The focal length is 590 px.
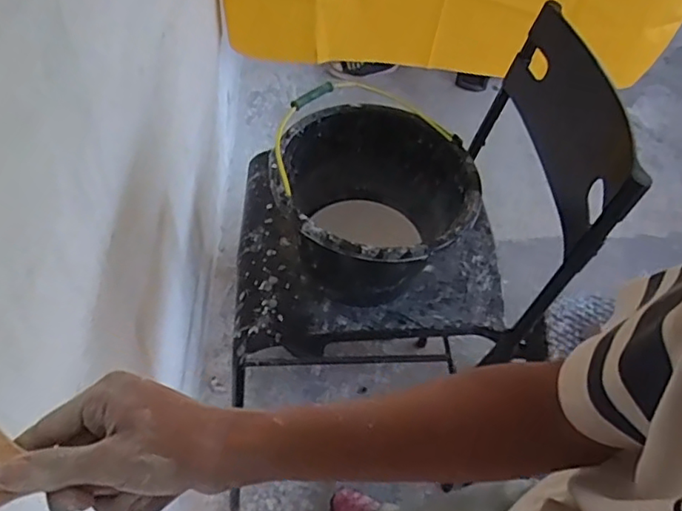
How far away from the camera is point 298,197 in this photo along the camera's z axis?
3.166 ft

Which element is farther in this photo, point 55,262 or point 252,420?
point 55,262

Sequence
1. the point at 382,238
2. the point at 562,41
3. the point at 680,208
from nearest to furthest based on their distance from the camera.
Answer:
the point at 562,41
the point at 382,238
the point at 680,208

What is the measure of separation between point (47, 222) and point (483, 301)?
59.7 cm

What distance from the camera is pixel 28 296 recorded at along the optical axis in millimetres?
558

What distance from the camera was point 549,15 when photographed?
806 millimetres

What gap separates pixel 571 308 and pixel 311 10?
3.184ft

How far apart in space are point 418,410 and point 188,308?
0.973 meters

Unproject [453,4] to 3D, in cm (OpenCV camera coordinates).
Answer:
(31.1, -69.2, 154.2)

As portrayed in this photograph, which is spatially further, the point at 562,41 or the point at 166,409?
the point at 562,41

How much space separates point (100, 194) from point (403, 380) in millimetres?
1001

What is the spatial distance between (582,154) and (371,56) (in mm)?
980

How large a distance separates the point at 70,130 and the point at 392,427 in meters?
0.460

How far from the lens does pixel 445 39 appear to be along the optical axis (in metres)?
1.626

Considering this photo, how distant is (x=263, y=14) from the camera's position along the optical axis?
147.9 centimetres

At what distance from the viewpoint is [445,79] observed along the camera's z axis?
2.031 metres

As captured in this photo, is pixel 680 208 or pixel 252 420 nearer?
pixel 252 420

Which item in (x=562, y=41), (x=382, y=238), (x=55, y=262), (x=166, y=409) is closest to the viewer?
(x=166, y=409)

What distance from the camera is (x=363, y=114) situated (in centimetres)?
84.2

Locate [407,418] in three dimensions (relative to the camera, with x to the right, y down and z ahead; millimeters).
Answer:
(44, 105, 393)

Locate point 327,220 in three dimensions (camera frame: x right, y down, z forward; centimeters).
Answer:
(-2.0, -5.8, 95.4)

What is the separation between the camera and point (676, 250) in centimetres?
172.8

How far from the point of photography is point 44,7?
53.5 cm
